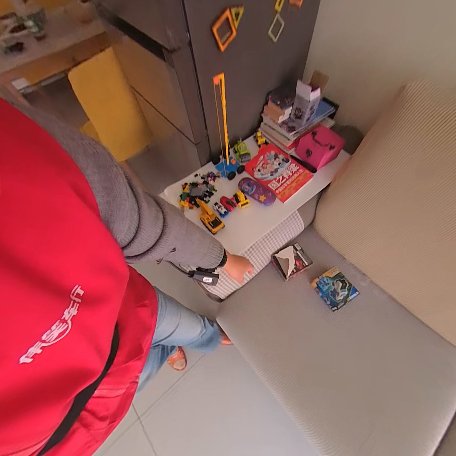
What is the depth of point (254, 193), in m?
0.75
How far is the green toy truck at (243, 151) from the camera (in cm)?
84.3
